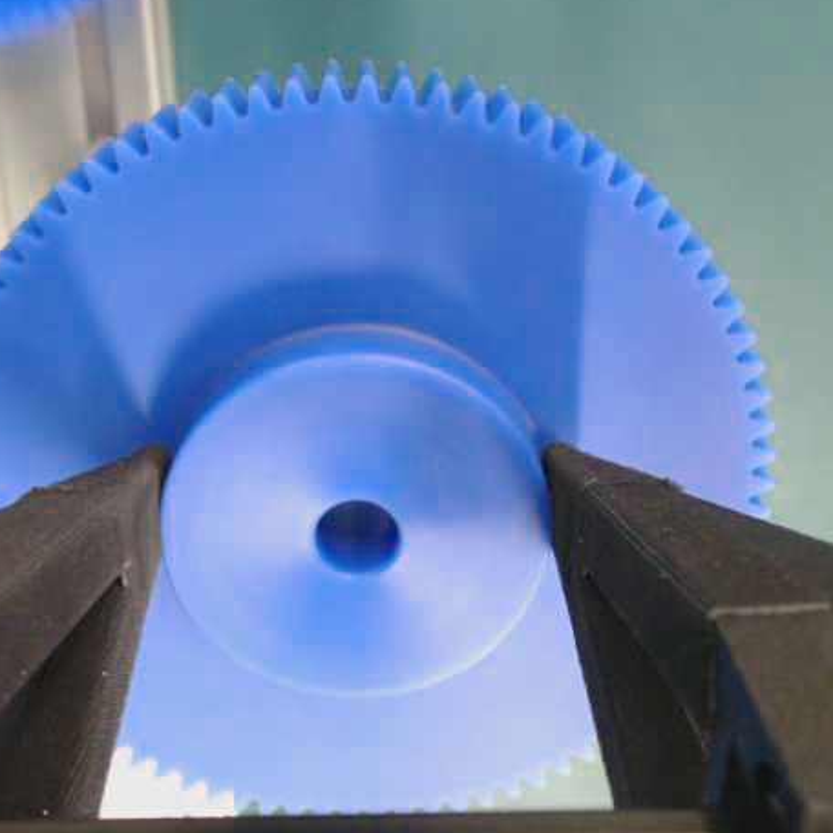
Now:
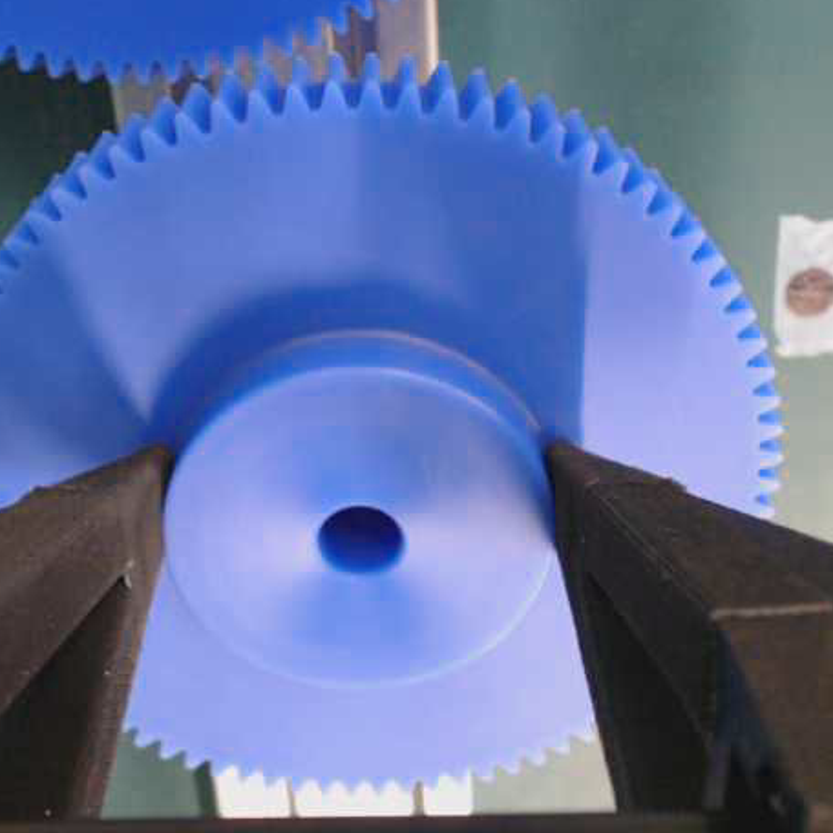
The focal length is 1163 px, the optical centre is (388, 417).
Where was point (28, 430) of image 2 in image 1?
moved
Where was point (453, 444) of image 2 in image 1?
moved
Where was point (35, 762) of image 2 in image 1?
on the gripper
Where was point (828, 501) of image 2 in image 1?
hidden
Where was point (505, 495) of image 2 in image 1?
moved
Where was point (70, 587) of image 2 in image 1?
on the gripper
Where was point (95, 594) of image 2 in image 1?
on the gripper
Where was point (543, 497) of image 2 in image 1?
moved
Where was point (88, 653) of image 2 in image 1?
on the gripper
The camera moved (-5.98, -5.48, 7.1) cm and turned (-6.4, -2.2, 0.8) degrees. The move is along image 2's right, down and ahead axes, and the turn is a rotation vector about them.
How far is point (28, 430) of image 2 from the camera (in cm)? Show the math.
Same point in image 1: it moved, so can't triangulate
Estimated depth ≈ 16.6 cm
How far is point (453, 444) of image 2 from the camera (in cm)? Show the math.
Same point in image 1: it moved, so can't triangulate
Estimated depth ≈ 14.7 cm
